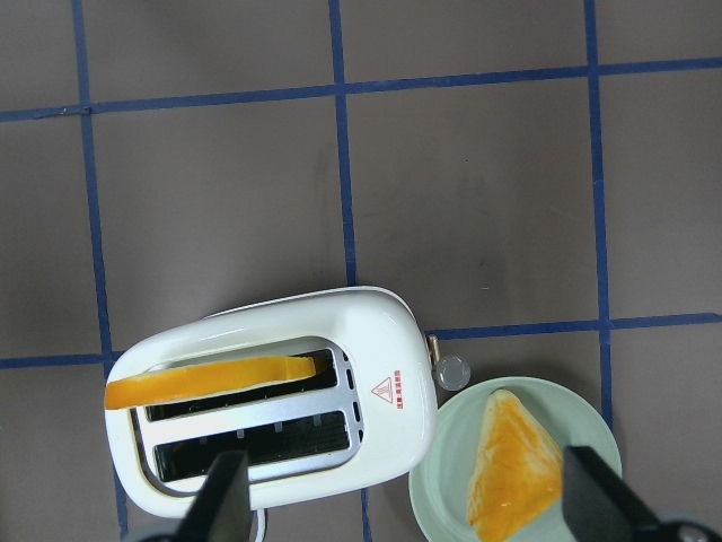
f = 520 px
1. Where in the image do you see a toaster, and how far from the camera (in centimeters)? If something is missing from the image, reply "missing".
(389, 340), 34 centimetres
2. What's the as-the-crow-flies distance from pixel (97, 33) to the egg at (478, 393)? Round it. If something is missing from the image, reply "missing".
missing
3. Are the camera and pixel (346, 235) less than 30 centimetres apart?
nope
4. Guess how far the green plate is from the lens. Round it. If something is missing from the image, reply "missing".
51 centimetres
